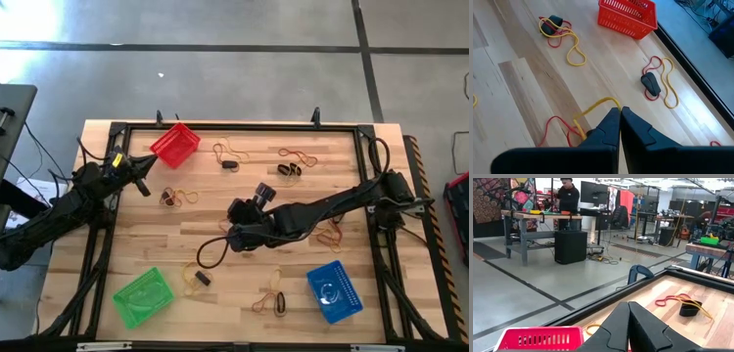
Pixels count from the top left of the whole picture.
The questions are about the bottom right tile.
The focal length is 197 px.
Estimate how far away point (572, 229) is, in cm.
368.2
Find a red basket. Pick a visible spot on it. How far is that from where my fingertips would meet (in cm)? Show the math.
Where the fingertips would meet: at (629, 312), depth ~ 11.0 cm
Red basket: at (537, 338), depth ~ 29.0 cm
Ahead = object depth - fingertip depth = 29.0 - 11.0 = 18.0 cm
Right of the fingertips ~ -11.9 cm
Down from the fingertips ~ 7.1 cm
Straight-line distance = sqrt(ahead**2 + right**2 + down**2) = sqrt(18.0**2 + (-11.9)**2 + 7.1**2) = 22.7 cm
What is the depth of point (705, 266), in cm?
250.3
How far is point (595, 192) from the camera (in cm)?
430.6
